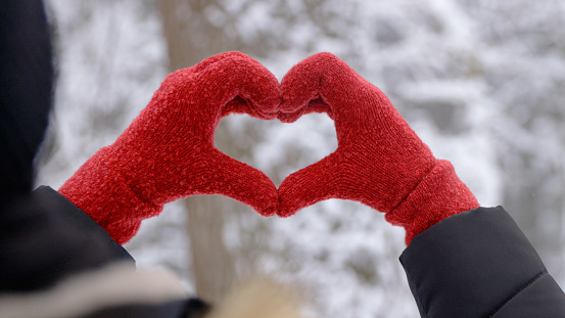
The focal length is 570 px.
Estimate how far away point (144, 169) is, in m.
0.477
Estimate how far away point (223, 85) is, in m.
0.491
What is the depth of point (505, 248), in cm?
48.3
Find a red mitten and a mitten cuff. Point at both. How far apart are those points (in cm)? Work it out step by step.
Red mitten: pixel (180, 148), depth ~ 48.5 cm
Mitten cuff: pixel (107, 196), depth ~ 46.5 cm
Difference in the image plane ~ 6.8 cm
Depth difference = 48.5 - 46.5 = 2.0 cm
Total distance = sqrt(difference in the image plane**2 + depth difference**2) = sqrt(6.8**2 + 2.0**2) = 7.1 cm
